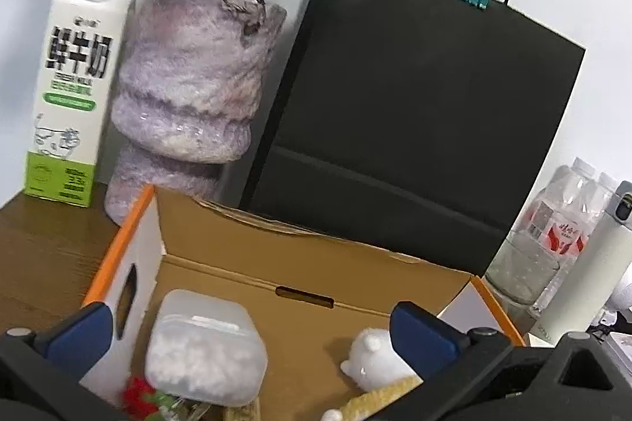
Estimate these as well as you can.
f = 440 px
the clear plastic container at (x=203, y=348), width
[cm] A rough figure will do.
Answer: I'd say 6 centimetres.
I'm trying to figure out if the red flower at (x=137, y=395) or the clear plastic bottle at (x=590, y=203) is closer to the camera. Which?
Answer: The nearer one is the red flower.
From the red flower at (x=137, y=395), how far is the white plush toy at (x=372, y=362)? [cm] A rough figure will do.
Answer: ~17 centimetres
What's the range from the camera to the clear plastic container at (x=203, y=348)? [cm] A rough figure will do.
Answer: Roughly 22 centimetres from the viewpoint.
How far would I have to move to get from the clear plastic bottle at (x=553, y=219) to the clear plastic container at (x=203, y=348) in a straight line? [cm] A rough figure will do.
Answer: My estimate is 47 centimetres.
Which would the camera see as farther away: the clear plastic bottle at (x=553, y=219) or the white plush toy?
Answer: The clear plastic bottle, by depth.
